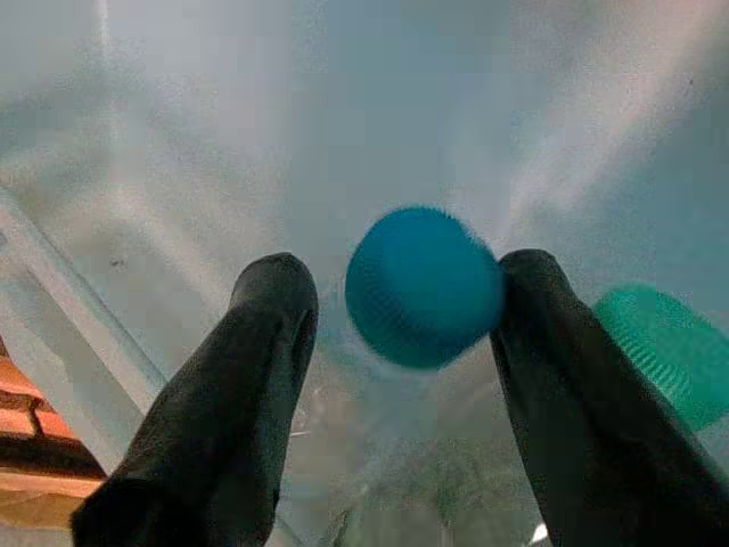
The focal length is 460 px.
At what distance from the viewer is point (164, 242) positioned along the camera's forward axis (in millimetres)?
271

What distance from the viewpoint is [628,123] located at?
0.427 ft

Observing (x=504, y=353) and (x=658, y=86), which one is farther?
(x=658, y=86)

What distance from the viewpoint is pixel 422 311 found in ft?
0.270

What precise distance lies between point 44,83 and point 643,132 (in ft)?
0.840

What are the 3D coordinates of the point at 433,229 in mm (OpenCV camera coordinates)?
(13, -7, 86)

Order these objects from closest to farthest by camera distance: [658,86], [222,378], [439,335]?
1. [222,378]
2. [439,335]
3. [658,86]

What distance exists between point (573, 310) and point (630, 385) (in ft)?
0.052

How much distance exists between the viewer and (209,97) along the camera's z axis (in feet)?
0.742

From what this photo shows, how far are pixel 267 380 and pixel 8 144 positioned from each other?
23.1 cm

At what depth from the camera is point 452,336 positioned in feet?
0.271

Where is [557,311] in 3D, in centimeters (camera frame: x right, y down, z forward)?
(3.2, 0.7, 7.6)

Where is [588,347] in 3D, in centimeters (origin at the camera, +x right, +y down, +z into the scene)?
(3.4, 1.2, 6.8)

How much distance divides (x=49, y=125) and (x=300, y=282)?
0.218 m

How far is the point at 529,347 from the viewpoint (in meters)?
0.078

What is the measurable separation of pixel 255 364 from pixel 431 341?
33mm

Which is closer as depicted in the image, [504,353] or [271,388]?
[271,388]

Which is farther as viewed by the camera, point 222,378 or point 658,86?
point 658,86

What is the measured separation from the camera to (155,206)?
272mm

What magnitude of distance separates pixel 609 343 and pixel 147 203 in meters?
0.268

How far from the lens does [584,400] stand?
6.4cm

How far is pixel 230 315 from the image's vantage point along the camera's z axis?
74mm

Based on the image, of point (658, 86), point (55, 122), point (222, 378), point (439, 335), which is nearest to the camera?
point (222, 378)
